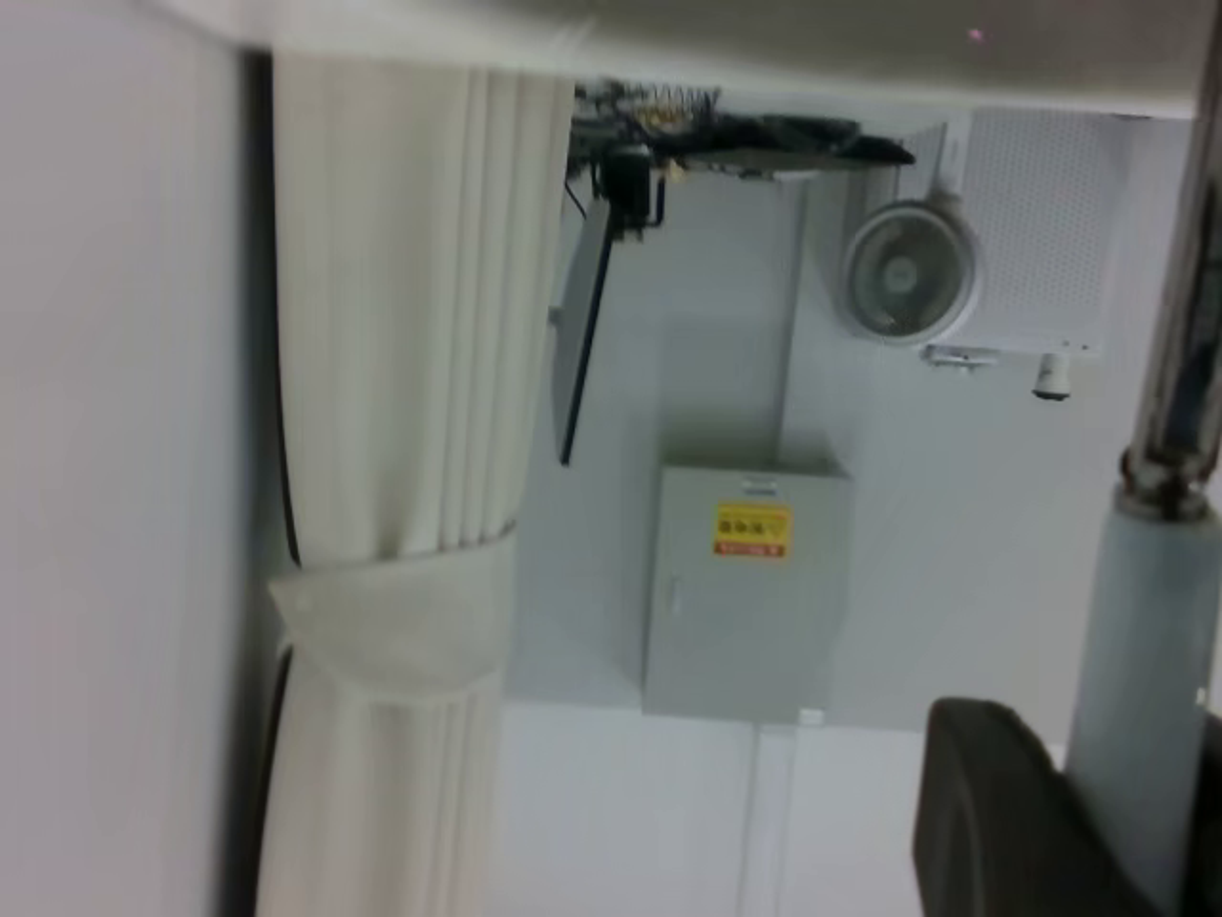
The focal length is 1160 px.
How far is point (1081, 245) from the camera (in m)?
2.583
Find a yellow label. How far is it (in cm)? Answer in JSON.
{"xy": [749, 530], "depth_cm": 288.5}
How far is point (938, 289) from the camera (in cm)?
245.3
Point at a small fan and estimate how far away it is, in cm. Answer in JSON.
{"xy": [913, 272], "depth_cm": 248.6}
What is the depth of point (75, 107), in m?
0.465
